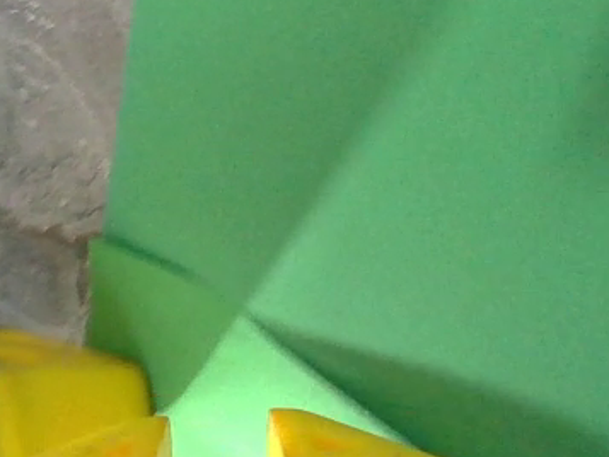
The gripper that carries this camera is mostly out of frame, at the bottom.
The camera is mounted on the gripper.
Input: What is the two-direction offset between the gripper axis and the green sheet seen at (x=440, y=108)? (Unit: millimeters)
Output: 29 millimeters right, then 45 millimeters up
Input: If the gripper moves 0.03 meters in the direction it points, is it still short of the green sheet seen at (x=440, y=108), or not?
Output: no
